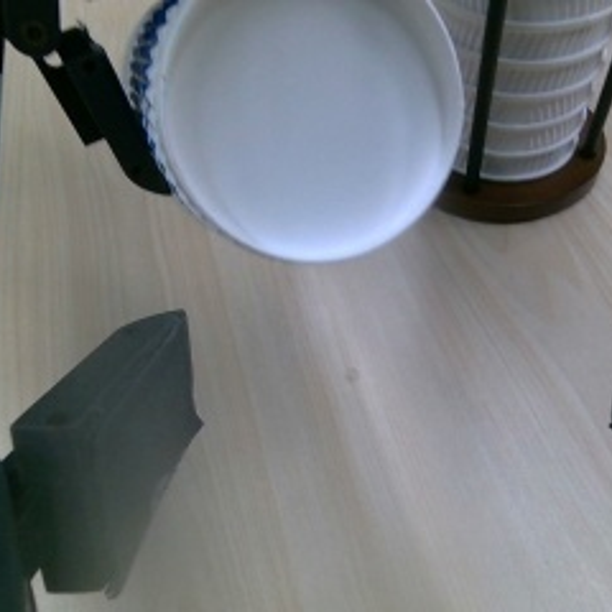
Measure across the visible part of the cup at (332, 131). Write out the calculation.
Actual size ≈ 6.0 cm
Edges: (149, 131), (460, 131)
Apparent size = 460 - 149 = 311 px
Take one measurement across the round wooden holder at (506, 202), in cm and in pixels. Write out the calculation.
Actual size ≈ 7.6 cm
Edges: (443, 208), (596, 170)
Apparent size = √((596 - 443)² + (208 - 170)²) = 158 px
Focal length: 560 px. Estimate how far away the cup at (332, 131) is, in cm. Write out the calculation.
Distance from the camera = focal length × actual size / apparent size = 560 × 6.0 / 311 = 10.8 cm
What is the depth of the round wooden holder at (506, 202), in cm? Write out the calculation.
Distance from the camera = focal length × actual size / apparent size = 560 × 7.6 / 158 = 26.9 cm
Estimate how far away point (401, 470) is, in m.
0.206
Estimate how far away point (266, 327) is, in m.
0.246
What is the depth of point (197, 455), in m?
0.215
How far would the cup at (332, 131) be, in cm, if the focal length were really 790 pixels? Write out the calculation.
Distance from the camera = focal length × actual size / apparent size = 790 × 6.0 / 311 = 15.2 cm
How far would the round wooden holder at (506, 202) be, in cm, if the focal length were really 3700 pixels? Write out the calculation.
Distance from the camera = focal length × actual size / apparent size = 3700 × 7.6 / 158 = 178.0 cm
